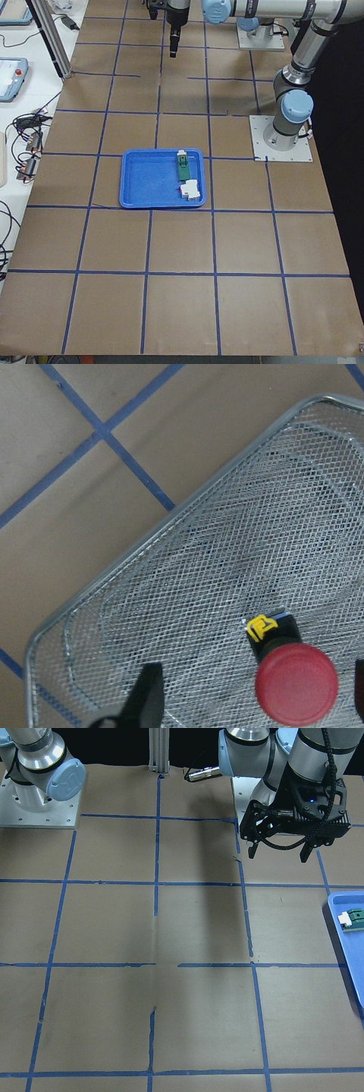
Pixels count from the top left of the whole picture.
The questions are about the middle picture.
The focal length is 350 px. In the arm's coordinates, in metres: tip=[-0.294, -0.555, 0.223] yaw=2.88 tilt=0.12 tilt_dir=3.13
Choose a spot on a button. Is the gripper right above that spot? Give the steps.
Button: at (293, 679)
Where the gripper would land: (221, 586)
Gap right in the image ≈ 0.019 m
Gap up in the image ≈ -0.009 m
Image right, in the arm's axes = (cos(yaw), sin(yaw)) = (cos(2.88), sin(2.88)) = (-0.966, 0.259)
Image up, in the arm's axes = (-sin(yaw), cos(yaw)) = (-0.259, -0.966)
Move = gap right × image right + gap up × image up = 0.019 × (-0.966, 0.259) + (-0.009) × (-0.259, -0.966) = (-0.016, 0.014) m
Target = tip + move = (-0.294, -0.555) + (-0.016, 0.014) = (-0.310, -0.541) m
Distance to move = √((-0.016)² + 0.014²) = 0.021 m
Lined up (within 0.02 m)? 0.021 ≥ 0.02, so no
